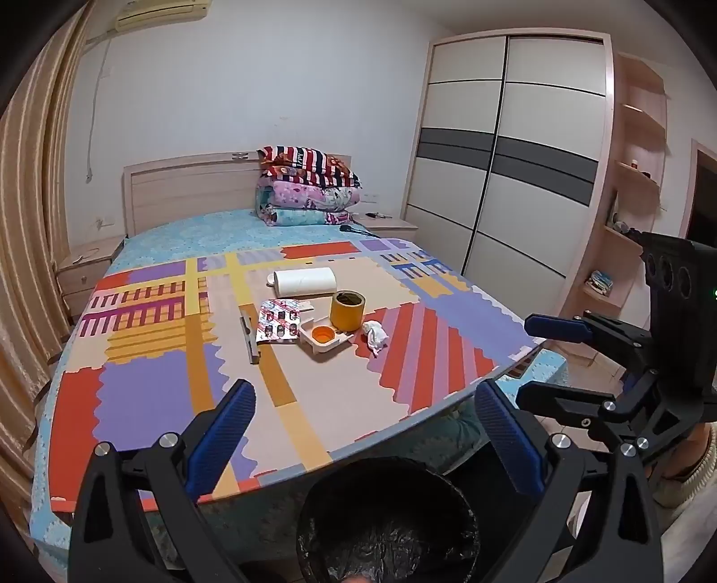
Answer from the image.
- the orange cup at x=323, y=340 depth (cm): 36
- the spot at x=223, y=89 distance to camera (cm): 127
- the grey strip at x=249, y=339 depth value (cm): 34
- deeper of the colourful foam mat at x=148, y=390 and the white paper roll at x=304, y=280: white paper roll
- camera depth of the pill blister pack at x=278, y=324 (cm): 36
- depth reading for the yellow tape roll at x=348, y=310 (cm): 37
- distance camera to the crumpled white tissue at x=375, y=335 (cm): 37
